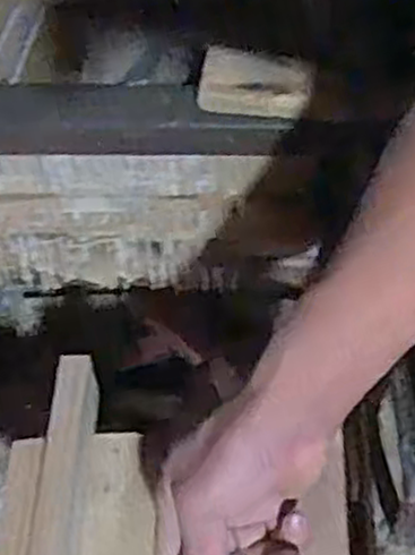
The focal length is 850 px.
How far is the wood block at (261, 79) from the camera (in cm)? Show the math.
Edges: (199, 76), (312, 95)
Physical span ≈ 10.3 cm
Span in pixels = √((312 - 199)² + (95 - 76)²) = 115 px
Distance from the camera = focal length × physical span / span in pixels = 850 × 10.3 / 115 = 76.1 cm
